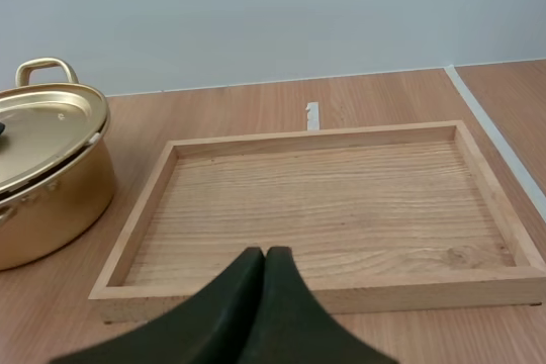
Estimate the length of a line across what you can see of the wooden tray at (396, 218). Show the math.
True size ≈ 26.3 cm
Edges: (122, 231), (514, 211)
Size in the image = √((514 - 122)² + (231 - 211)²) = 393 px
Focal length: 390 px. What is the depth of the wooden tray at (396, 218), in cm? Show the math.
Distance = focal length × true size / size in the image = 390 × 26.3 / 393 = 26.1 cm
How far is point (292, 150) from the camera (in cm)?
34.8
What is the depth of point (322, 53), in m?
0.46
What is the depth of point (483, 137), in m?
0.35
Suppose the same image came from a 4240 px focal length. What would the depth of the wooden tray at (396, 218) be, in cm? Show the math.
Distance = focal length × true size / size in the image = 4240 × 26.3 / 393 = 283.7 cm
